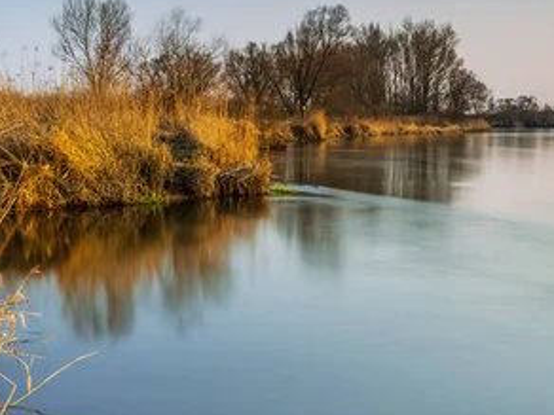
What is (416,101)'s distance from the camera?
186 feet

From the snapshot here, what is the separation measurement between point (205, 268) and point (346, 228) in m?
3.08

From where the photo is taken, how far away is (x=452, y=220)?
1015cm

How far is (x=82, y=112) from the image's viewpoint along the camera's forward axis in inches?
406

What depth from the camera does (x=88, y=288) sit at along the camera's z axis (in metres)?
5.94

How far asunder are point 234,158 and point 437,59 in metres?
46.7

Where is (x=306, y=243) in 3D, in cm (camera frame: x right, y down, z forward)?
(33, 42, 827)

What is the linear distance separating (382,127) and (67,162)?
31.4 m

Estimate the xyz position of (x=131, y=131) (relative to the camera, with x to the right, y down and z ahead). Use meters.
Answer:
(-2.18, -1.14, 10.65)

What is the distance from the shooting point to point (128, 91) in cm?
1112

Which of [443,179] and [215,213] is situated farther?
[443,179]

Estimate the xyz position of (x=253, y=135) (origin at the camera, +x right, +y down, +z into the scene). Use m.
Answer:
(-0.46, -1.36, 13.59)

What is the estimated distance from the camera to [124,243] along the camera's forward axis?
8.02 metres

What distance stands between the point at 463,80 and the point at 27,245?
52973mm

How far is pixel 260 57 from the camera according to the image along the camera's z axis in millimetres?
41756

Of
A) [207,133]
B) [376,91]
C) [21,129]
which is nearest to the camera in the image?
[21,129]

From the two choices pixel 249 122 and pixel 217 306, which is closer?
pixel 217 306

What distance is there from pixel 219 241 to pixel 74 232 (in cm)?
187

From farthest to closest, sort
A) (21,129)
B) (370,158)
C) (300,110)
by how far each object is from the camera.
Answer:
(300,110), (370,158), (21,129)

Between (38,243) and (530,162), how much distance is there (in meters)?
17.2

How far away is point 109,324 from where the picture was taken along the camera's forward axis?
4.90 metres

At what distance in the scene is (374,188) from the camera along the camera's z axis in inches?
572

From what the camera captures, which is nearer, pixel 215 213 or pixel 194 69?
pixel 215 213
